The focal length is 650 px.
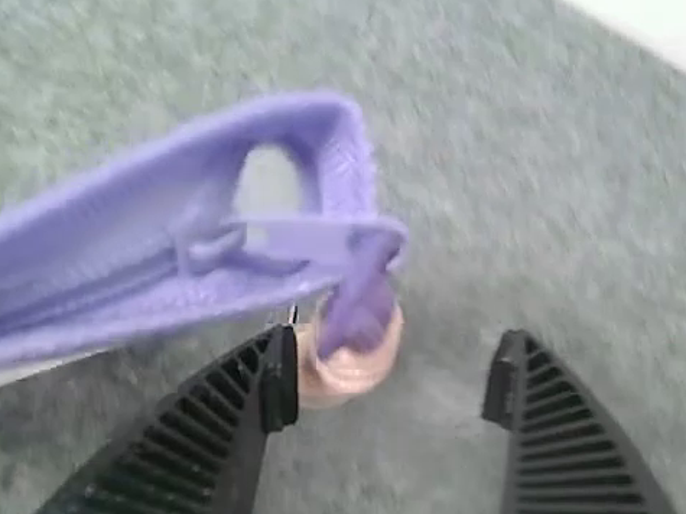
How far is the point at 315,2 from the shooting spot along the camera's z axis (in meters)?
0.349

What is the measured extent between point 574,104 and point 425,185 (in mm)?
101

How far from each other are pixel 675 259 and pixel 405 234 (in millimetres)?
136

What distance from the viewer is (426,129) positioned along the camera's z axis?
328mm

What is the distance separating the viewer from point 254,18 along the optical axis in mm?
340

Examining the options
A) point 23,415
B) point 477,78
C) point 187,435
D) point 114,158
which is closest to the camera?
point 187,435

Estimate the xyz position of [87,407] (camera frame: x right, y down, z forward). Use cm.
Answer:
(-9.9, 5.9, 25.8)

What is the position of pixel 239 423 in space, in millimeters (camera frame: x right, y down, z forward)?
(-16, 25, 99)

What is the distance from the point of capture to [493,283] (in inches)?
11.86

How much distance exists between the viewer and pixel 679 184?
0.336 metres

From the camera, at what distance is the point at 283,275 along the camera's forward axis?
0.086m

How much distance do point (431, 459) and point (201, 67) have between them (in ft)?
0.704

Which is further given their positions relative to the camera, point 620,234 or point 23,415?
point 620,234

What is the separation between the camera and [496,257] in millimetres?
306

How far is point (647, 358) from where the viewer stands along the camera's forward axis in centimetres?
29.7

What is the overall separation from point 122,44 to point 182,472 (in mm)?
284

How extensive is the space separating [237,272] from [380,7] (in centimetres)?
30.4

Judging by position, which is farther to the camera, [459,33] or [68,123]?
[459,33]

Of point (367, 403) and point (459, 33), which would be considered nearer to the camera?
point (367, 403)

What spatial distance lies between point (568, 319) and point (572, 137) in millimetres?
101

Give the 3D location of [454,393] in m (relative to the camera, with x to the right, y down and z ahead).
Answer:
(0.048, 0.058, 0.280)

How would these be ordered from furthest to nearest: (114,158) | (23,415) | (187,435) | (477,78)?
(477,78) > (114,158) > (23,415) > (187,435)

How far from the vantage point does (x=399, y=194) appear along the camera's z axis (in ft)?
1.024
